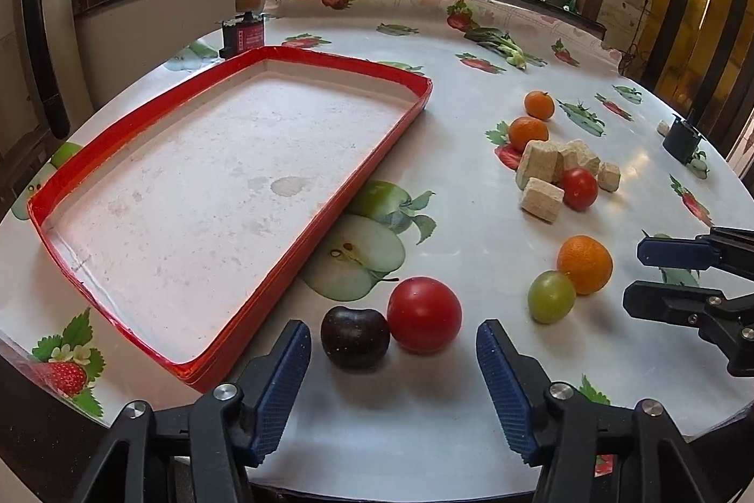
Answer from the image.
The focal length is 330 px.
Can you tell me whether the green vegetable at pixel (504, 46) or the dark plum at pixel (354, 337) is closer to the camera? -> dark plum
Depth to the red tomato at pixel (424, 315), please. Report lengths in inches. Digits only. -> 5.0
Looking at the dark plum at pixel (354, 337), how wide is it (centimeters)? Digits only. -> 2.7
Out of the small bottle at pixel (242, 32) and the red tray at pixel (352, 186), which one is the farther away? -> small bottle
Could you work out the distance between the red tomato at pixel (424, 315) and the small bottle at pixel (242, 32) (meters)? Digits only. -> 0.408
